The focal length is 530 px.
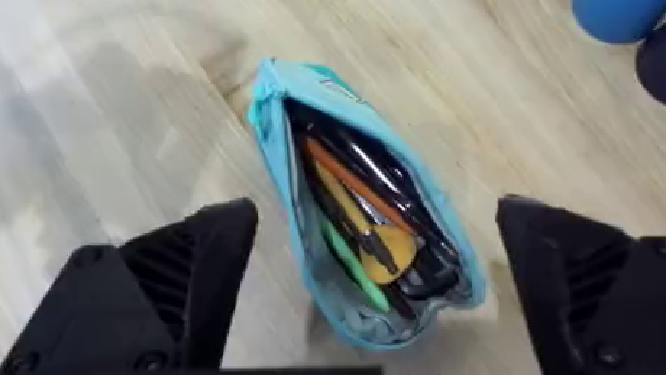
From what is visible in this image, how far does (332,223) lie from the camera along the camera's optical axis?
39.8 centimetres

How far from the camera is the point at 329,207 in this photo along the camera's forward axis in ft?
1.297

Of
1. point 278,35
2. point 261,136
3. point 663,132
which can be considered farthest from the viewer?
point 278,35

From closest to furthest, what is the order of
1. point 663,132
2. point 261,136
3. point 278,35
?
point 261,136, point 663,132, point 278,35

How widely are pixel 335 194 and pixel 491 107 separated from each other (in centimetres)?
15.1

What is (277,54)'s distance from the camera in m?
0.461

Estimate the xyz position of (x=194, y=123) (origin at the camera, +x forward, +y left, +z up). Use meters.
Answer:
(0.456, 0.116, 0.054)

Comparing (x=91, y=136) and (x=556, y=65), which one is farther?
(x=91, y=136)

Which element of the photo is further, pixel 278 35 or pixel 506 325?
pixel 278 35

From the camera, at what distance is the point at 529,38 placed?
0.435 m

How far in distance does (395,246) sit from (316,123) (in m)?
0.108

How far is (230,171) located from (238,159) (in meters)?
0.011

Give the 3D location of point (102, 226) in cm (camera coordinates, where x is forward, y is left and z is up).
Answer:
(44.6, 18.6, -3.1)

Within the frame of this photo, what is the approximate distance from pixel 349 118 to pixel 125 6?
0.889 ft

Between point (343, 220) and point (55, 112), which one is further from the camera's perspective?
point (55, 112)

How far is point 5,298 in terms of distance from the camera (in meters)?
0.442

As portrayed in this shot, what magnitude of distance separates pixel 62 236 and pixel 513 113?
0.379 m

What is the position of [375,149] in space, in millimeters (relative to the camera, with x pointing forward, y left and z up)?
(383, -31, 28)

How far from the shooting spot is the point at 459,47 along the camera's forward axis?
44.1 cm

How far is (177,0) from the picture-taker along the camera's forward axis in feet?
1.589

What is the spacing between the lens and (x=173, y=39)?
1.563ft

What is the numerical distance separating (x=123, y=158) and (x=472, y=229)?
0.960 ft

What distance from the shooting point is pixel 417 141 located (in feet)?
1.399
